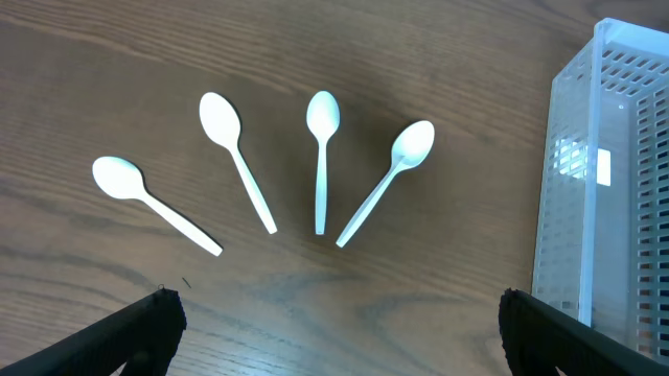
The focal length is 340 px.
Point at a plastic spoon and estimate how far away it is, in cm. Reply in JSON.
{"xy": [220, 118], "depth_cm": 36.5}
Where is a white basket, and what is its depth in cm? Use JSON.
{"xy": [602, 233], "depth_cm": 37.0}
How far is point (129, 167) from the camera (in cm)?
35.2
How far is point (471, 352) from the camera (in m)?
0.328
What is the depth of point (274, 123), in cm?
38.1
